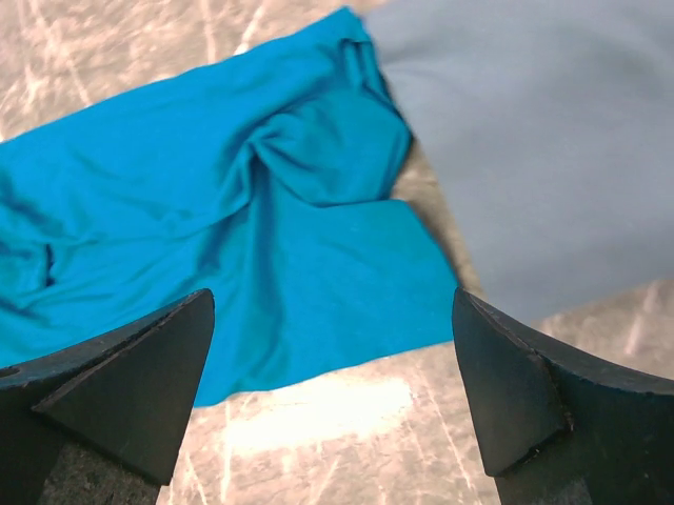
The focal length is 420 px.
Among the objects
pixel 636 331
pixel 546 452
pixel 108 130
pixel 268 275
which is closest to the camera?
pixel 546 452

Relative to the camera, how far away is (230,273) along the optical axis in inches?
12.69

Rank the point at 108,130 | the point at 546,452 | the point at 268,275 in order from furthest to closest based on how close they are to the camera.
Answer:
the point at 108,130 > the point at 268,275 > the point at 546,452

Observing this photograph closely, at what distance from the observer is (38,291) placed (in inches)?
14.63

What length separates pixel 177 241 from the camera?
0.336 m

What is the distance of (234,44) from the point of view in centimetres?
32.6

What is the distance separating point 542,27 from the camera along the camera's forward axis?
233mm

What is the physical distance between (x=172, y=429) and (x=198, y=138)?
265 mm

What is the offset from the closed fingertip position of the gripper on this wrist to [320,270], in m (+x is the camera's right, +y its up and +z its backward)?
(-0.012, 0.004, -0.152)

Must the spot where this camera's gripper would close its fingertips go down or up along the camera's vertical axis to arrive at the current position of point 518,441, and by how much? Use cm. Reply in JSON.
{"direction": "down", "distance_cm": 2.4}

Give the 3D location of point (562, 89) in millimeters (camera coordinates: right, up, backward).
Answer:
(124, 91, -234)

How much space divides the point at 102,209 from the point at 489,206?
0.314 metres

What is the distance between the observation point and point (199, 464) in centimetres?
33.2

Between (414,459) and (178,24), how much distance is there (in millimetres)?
385

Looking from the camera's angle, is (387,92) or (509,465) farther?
(387,92)

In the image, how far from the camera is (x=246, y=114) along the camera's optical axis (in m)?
0.298

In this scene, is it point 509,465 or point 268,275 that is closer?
point 509,465

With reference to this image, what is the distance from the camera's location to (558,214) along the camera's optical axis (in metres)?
0.227

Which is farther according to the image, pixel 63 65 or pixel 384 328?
pixel 63 65

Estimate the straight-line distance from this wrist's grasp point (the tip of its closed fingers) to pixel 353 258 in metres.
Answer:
0.146

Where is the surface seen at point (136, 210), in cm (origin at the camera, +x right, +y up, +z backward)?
(-17.5, 3.3, -34.5)

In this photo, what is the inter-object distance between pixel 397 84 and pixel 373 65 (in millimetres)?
24

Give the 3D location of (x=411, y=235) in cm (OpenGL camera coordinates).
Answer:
(4.4, 1.0, -27.8)

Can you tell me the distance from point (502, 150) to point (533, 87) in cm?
4.0

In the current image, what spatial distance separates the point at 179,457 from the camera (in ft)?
1.106

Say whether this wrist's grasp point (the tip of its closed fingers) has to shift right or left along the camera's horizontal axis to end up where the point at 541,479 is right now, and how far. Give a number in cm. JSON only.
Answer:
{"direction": "right", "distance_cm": 4.4}

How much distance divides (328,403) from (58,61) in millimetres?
389
